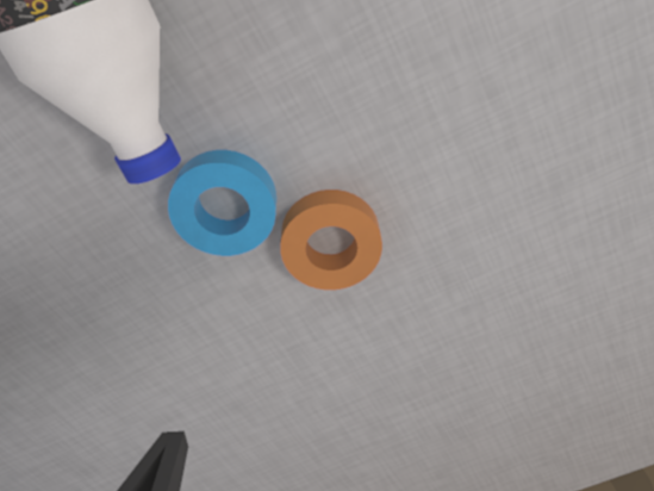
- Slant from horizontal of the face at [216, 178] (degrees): 0
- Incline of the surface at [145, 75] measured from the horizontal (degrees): 66
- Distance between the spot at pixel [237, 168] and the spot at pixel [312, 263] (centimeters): 7.7
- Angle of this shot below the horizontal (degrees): 58
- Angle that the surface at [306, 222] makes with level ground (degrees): 0
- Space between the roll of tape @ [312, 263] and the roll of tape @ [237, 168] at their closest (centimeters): 0.7
